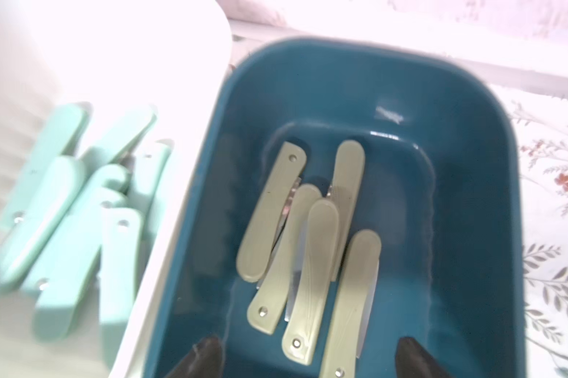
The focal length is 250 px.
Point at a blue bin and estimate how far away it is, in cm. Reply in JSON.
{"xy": [312, 93], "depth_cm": 17.6}
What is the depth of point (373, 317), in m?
0.17
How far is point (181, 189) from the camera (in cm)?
12.3
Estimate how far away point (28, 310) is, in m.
0.17
